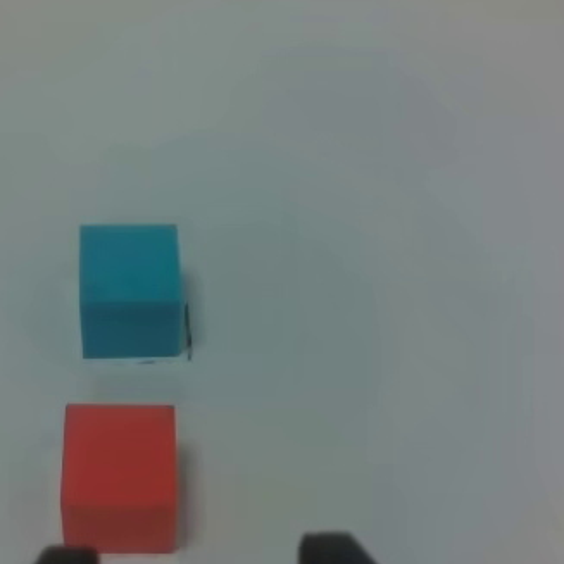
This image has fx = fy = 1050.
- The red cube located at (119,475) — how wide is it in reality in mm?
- 41mm.
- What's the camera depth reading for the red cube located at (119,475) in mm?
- 364mm.
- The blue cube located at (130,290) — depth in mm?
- 414mm.
